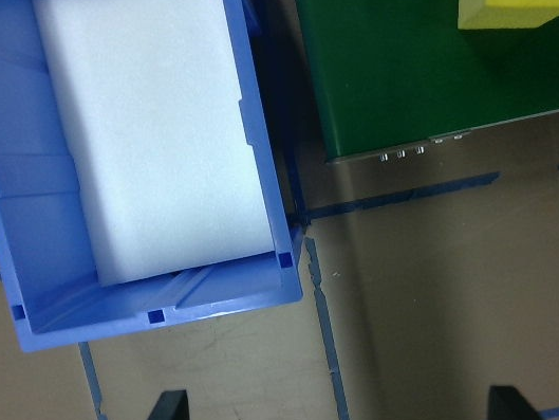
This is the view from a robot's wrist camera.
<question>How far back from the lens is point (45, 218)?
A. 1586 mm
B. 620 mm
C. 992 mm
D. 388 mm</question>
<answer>D</answer>
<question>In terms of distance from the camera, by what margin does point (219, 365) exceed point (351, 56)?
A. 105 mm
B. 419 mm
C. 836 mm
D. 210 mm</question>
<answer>A</answer>
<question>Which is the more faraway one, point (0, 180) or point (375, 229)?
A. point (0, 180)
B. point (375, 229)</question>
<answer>B</answer>
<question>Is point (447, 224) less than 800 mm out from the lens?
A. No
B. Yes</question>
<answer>B</answer>
